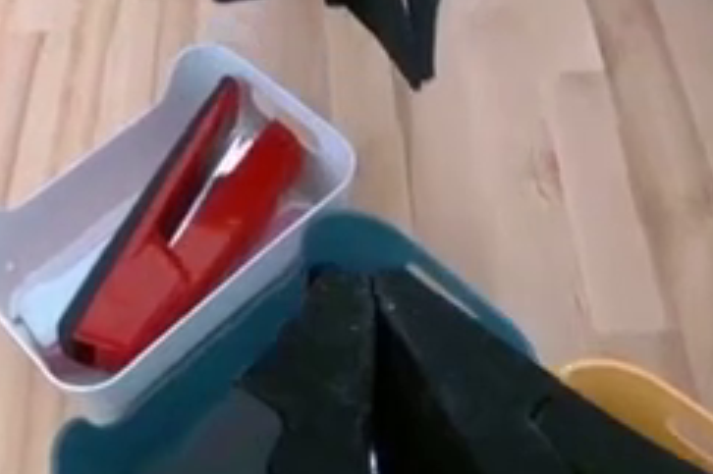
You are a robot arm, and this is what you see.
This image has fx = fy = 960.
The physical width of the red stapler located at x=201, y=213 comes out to 6.0 cm.
